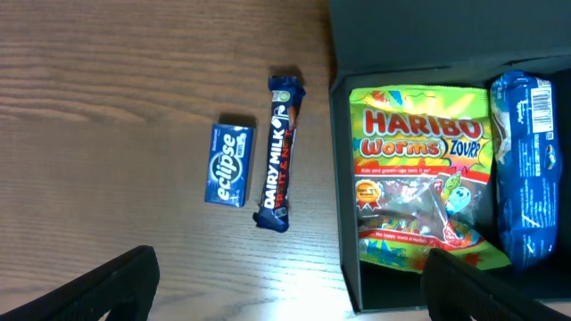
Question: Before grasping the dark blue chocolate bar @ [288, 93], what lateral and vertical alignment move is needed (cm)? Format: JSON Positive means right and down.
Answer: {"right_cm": 0.1, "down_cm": -1.2}

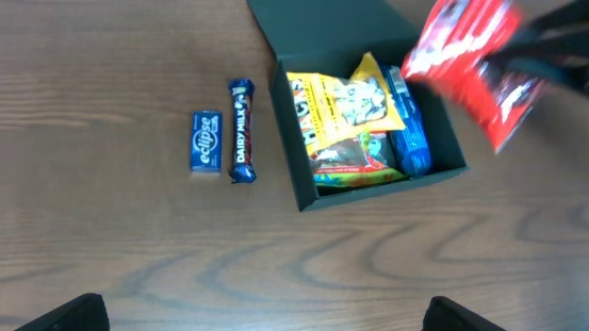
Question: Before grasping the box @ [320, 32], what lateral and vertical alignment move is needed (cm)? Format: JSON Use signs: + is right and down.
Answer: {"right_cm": 7.6, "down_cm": -6.1}

